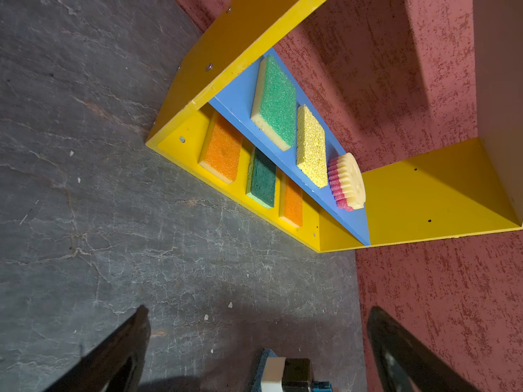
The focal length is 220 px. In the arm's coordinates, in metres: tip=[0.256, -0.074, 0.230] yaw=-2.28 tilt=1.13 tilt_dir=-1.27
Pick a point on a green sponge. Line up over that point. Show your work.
Green sponge: at (273, 116)
Spot straight below the gripper: (93, 308)
Gap right in the picture ≈ 0.099 m
Gap up in the picture ≈ 0.207 m
Picture right, in the arm's axes = (cos(yaw), sin(yaw)) = (cos(-2.28), sin(-2.28)) = (-0.651, -0.759)
Picture up, in the arm's axes = (-sin(yaw), cos(yaw)) = (0.759, -0.651)
Move = gap right × picture right + gap up × picture up = 0.099 × (-0.651, -0.759) + 0.207 × (0.759, -0.651) = (0.093, -0.210) m
Goal = tip + move = (0.256, -0.074) + (0.093, -0.210) = (0.349, -0.284) m
Length of the move = √(0.093² + (-0.210)²) = 0.230 m
Lined up before the move (within 0.02 m)? 0.230 ≥ 0.02, so no
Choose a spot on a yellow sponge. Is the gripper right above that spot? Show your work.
Yellow sponge: at (310, 140)
Spot straight below the gripper: (93, 308)
Gap right in the picture ≈ 0.206 m
Gap up in the picture ≈ 0.230 m
Picture right, in the arm's axes = (cos(yaw), sin(yaw)) = (cos(-2.28), sin(-2.28)) = (-0.651, -0.759)
Picture up, in the arm's axes = (-sin(yaw), cos(yaw)) = (0.759, -0.651)
Move = gap right × picture right + gap up × picture up = 0.206 × (-0.651, -0.759) + 0.230 × (0.759, -0.651) = (0.040, -0.306) m
Goal = tip + move = (0.256, -0.074) + (0.040, -0.306) = (0.296, -0.380) m
Length of the move = √(0.040² + (-0.306)²) = 0.309 m
Lined up (within 0.02 m)? 0.309 ≥ 0.02, so no
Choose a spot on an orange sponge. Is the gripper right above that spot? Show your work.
Orange sponge: at (220, 151)
Spot straight below the gripper: (93, 308)
Gap right in the picture ≈ 0.121 m
Gap up in the picture ≈ 0.224 m
Picture right, in the arm's axes = (cos(yaw), sin(yaw)) = (cos(-2.28), sin(-2.28)) = (-0.651, -0.759)
Picture up, in the arm's axes = (-sin(yaw), cos(yaw)) = (0.759, -0.651)
Move = gap right × picture right + gap up × picture up = 0.121 × (-0.651, -0.759) + 0.224 × (0.759, -0.651) = (0.091, -0.238) m
Goal = tip + move = (0.256, -0.074) + (0.091, -0.238) = (0.347, -0.312) m
Length of the move = √(0.091² + (-0.238)²) = 0.255 m
Lined up (within 0.02 m)? 0.255 ≥ 0.02, so no
